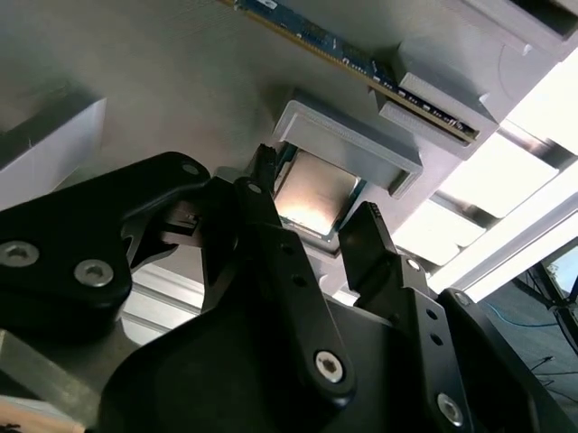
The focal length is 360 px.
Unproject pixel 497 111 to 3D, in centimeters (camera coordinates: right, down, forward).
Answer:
(7.8, -3.8, 13.1)

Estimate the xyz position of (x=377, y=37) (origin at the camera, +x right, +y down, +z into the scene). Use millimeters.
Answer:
(30, -60, 120)

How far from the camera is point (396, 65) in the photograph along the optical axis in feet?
0.382

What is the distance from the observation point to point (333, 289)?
7.96 inches

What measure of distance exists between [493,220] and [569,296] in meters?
0.968

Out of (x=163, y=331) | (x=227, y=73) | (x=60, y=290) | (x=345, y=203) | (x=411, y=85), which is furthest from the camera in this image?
(x=163, y=331)

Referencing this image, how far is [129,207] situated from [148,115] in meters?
0.078

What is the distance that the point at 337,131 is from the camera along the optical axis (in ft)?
0.428

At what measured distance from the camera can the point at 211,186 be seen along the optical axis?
11.0 cm

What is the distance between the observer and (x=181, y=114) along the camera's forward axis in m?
0.146

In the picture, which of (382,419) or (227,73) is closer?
(382,419)

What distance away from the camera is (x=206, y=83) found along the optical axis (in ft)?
0.448

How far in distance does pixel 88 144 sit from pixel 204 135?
0.169ft

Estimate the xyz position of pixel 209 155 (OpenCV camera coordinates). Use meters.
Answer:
(-0.035, -0.026, 0.157)

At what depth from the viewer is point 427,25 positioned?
0.116m

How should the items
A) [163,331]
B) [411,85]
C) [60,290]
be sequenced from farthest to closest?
[163,331], [411,85], [60,290]

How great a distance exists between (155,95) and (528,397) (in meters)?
0.153

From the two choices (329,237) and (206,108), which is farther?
(329,237)

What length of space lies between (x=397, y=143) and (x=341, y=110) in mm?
26

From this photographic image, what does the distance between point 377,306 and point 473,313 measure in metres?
0.028

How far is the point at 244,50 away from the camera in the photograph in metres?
0.127

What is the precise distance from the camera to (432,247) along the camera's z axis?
183mm

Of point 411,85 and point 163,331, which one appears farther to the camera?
point 163,331
